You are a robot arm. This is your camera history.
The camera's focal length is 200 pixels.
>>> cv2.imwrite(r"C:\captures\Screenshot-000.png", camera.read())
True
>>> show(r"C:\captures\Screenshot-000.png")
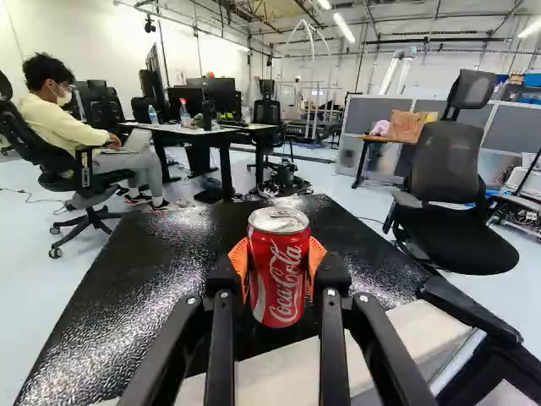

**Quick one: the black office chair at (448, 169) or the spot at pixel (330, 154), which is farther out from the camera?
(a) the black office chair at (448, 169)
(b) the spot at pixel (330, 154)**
b

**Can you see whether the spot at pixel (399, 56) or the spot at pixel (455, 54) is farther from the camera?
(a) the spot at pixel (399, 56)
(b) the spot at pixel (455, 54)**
b

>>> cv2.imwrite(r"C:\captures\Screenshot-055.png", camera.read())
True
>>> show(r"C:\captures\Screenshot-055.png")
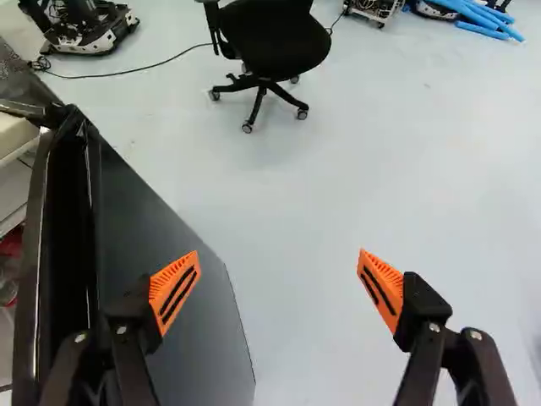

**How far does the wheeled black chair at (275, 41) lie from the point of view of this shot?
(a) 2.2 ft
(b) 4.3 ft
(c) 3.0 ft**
c

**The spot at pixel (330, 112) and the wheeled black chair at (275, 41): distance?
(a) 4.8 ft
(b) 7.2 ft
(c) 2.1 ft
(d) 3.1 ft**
c

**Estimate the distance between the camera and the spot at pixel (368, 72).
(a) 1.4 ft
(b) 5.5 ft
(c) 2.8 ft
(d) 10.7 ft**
b

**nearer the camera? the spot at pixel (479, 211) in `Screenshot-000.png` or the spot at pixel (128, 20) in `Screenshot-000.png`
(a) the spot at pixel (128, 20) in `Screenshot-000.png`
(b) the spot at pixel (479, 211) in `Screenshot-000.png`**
b

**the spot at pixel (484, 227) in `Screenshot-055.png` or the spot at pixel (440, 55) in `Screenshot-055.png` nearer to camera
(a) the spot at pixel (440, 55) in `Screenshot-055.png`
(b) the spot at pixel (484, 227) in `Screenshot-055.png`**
b

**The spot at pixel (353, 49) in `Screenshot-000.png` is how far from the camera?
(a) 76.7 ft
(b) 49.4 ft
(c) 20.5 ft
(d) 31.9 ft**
c

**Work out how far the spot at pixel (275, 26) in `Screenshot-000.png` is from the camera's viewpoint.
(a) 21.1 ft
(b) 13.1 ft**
a

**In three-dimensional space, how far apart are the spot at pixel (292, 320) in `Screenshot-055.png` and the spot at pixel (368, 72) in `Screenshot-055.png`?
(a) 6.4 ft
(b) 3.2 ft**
a

